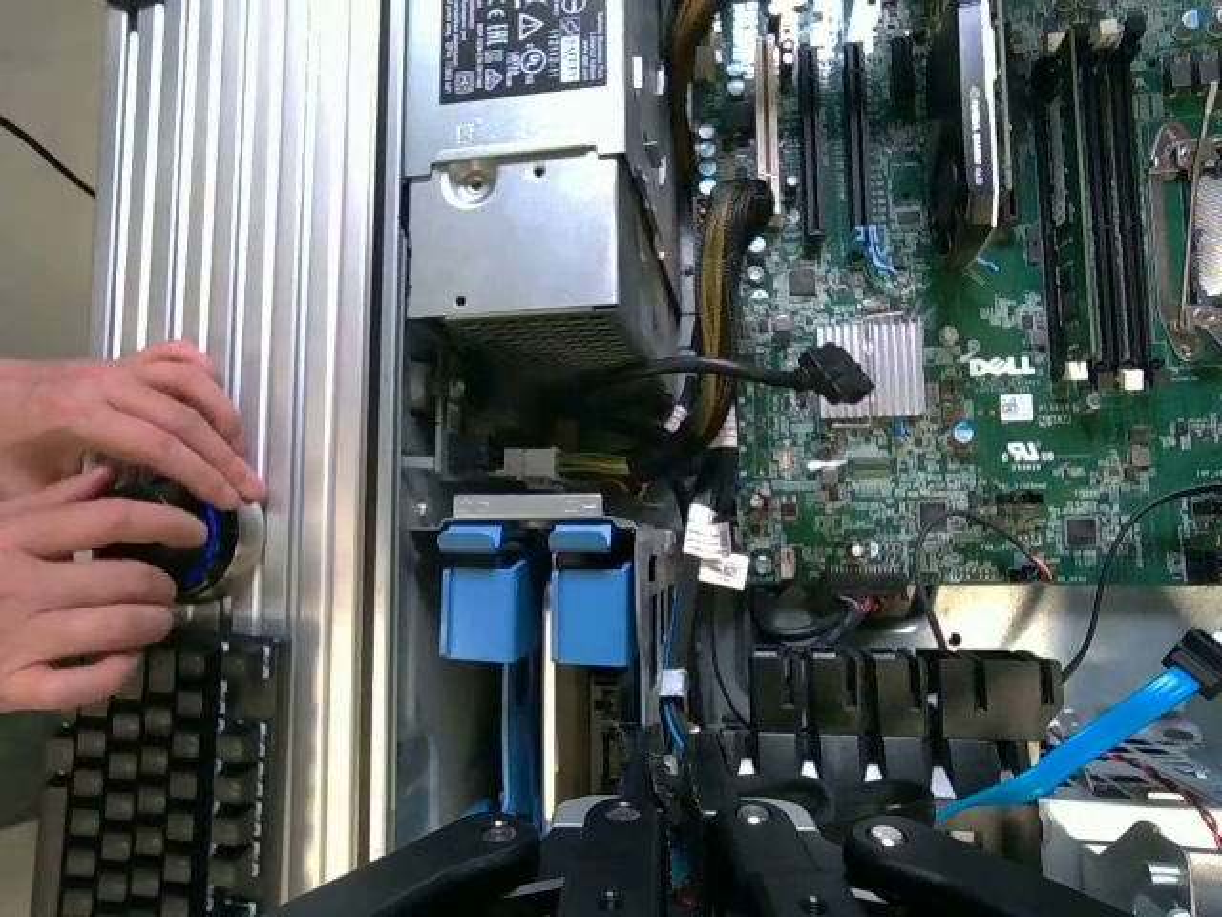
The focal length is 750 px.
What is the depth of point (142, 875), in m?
0.36
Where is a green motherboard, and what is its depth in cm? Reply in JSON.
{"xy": [982, 425], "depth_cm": 32.4}
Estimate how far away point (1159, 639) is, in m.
0.31
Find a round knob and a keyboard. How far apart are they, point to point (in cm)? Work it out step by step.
Round knob: pixel (201, 572), depth ≈ 38.6 cm
Keyboard: pixel (163, 772), depth ≈ 36.7 cm
Offset in the image plane ≈ 9.7 cm
Depth offset = 38.6 - 36.7 = 1.9 cm
Straight-line distance = sqrt(offset in the image plane^2 + depth offset^2) = sqrt(9.7^2 + 1.9^2) = 9.9 cm
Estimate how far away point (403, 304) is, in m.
0.22
